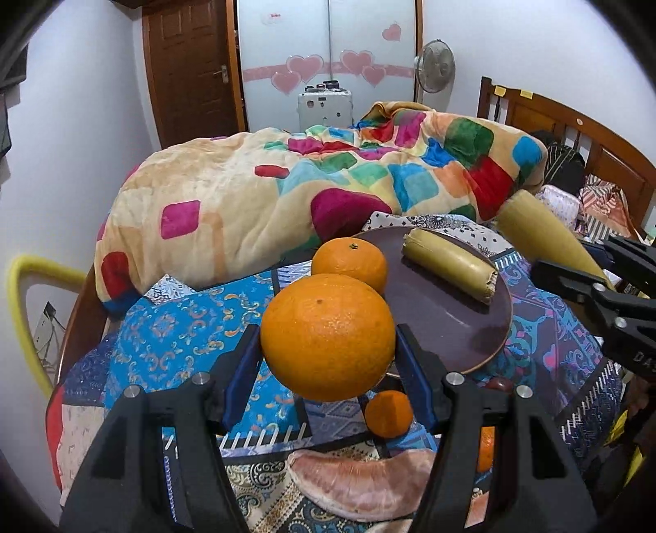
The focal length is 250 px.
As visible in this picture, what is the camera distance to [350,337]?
0.308 ft

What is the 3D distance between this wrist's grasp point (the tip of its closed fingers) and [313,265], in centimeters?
8.9

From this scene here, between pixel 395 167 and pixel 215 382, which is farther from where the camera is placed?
pixel 395 167

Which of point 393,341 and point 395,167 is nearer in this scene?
point 393,341

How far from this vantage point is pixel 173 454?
0.410 feet

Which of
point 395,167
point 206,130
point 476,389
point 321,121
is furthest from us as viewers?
point 206,130

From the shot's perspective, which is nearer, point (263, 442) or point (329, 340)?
point (329, 340)

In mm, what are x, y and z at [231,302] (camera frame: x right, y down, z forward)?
(-101, 39, 245)

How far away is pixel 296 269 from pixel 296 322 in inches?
7.27

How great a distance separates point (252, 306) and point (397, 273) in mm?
153

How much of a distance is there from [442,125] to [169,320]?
2.675ft

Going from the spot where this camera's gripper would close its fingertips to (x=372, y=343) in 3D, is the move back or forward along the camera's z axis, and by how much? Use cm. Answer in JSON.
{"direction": "back", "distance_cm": 3.5}

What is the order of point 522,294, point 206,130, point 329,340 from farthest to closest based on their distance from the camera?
point 206,130, point 522,294, point 329,340

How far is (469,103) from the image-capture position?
1303 millimetres

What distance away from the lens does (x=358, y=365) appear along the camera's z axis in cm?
9.2

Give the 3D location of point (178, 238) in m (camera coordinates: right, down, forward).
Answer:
(-0.285, -0.050, 0.416)

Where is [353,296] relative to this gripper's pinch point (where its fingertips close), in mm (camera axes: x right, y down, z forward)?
(11, -21, -25)

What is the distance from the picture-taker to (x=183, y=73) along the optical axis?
1.552 metres

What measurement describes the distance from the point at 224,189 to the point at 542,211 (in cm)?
51.9

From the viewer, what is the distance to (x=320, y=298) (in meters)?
0.104

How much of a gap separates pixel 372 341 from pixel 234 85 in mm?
1976

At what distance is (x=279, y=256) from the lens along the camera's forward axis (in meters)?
0.423

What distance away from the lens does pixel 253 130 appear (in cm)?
169.2

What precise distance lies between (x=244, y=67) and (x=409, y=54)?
4.413 feet

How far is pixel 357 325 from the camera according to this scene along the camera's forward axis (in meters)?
0.097

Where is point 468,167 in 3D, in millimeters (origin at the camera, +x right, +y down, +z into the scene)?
(381, -265, 577)

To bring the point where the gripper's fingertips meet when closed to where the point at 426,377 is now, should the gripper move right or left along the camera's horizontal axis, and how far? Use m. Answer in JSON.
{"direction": "right", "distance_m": 0.034}
